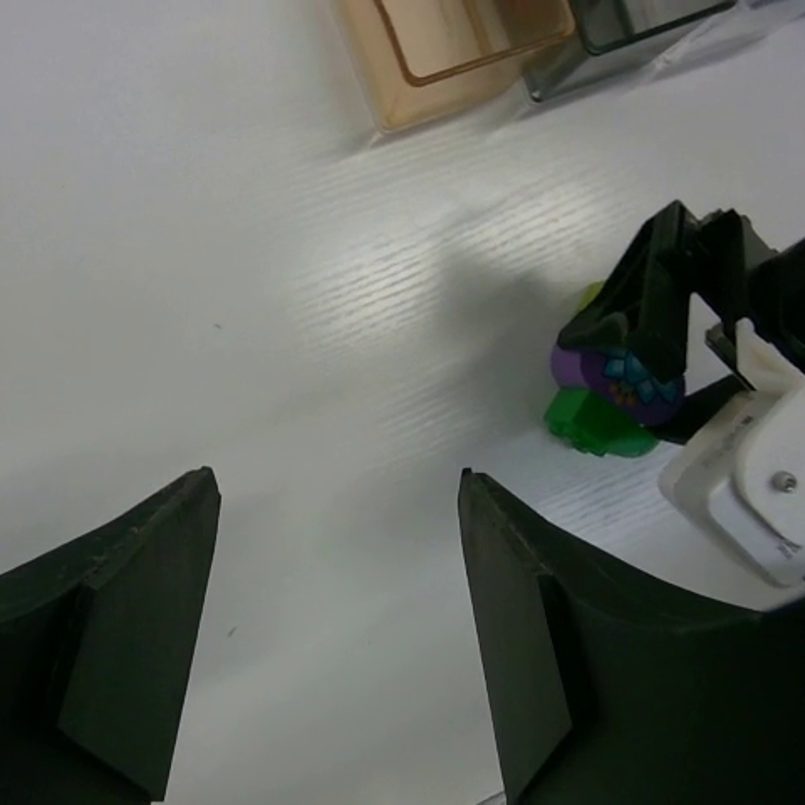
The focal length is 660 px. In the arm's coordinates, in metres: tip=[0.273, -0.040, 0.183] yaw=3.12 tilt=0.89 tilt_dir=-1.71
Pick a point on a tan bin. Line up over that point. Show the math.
Tan bin: at (451, 36)
Where the gripper would land: (298, 444)
Gap right in the image ≈ 0.079 m
Gap up in the image ≈ 0.209 m
Image right, in the arm's axes = (cos(yaw), sin(yaw)) = (cos(3.12), sin(3.12)) = (-1.000, 0.022)
Image up, in the arm's axes = (-sin(yaw), cos(yaw)) = (-0.022, -1.000)
Move = gap right * image right + gap up * image up = 0.079 * (-1.000, 0.022) + 0.209 * (-0.022, -1.000) = (-0.084, -0.207) m
Target = tip + move = (0.273, -0.040) + (-0.084, -0.207) = (0.189, -0.247) m
Length of the move = sqrt((-0.084)^2 + (-0.207)^2) = 0.223 m
Lined up already (within 0.02 m)? 0.223 >= 0.02, so no
